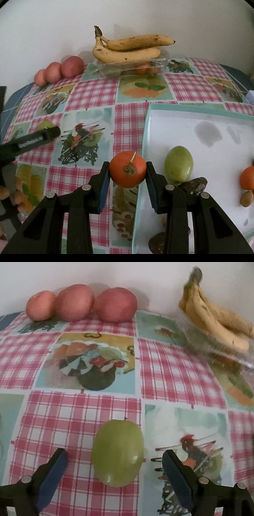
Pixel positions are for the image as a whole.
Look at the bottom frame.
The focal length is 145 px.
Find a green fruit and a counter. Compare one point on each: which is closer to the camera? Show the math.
Green fruit: pixel (118, 453), depth ≈ 9.3 cm
Counter: pixel (78, 414), depth ≈ 14.0 cm
Compare the depths: 9.3 < 14.0
Closer to the camera: green fruit
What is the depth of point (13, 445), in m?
0.119
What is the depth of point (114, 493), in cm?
11.0
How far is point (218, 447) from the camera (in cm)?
13.4
